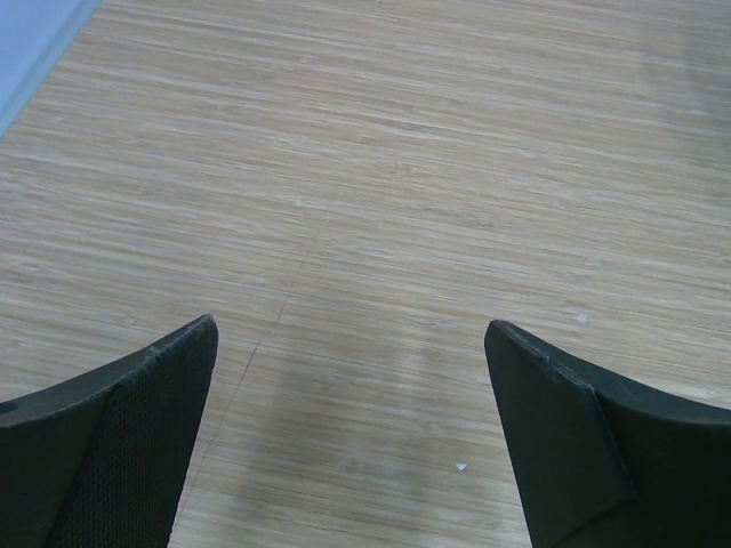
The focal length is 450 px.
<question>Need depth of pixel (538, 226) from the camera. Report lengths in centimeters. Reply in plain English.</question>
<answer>The range from the camera to pixel (538, 226) is 24.8 centimeters.</answer>
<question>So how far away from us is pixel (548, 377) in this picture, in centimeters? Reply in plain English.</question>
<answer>The estimated depth of pixel (548, 377) from the camera is 10.3 centimeters.</answer>
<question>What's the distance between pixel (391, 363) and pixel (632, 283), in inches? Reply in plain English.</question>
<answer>The Euclidean distance from pixel (391, 363) to pixel (632, 283) measures 5.3 inches.</answer>
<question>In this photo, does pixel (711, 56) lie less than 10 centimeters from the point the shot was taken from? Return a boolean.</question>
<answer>false</answer>
